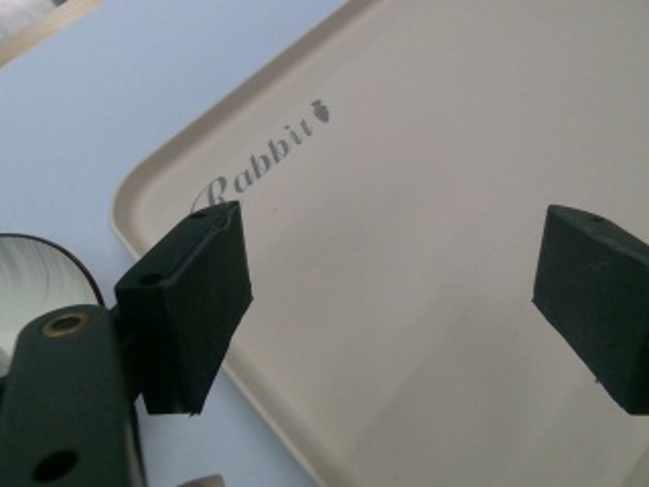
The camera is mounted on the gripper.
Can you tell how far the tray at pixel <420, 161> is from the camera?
21.4 centimetres.
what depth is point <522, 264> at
17.4 centimetres.
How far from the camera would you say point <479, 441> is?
14.7 centimetres.
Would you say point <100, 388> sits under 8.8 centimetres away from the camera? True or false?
True.
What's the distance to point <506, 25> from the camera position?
24.9 centimetres.
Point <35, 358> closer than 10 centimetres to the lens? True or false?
True.
